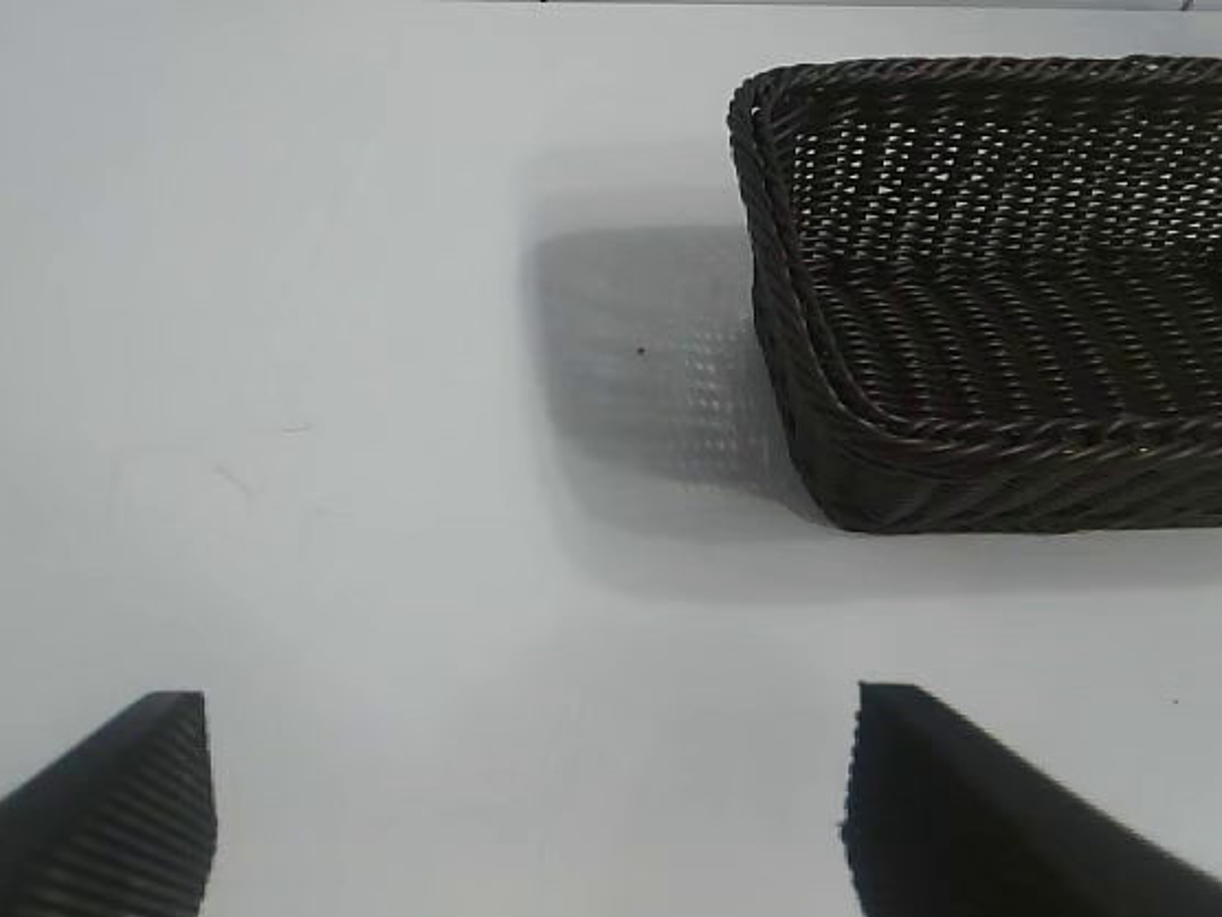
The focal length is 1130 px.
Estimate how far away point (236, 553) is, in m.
0.418
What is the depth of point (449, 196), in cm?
55.1
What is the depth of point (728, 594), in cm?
41.8
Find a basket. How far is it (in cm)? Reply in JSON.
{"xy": [994, 236], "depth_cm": 50.3}
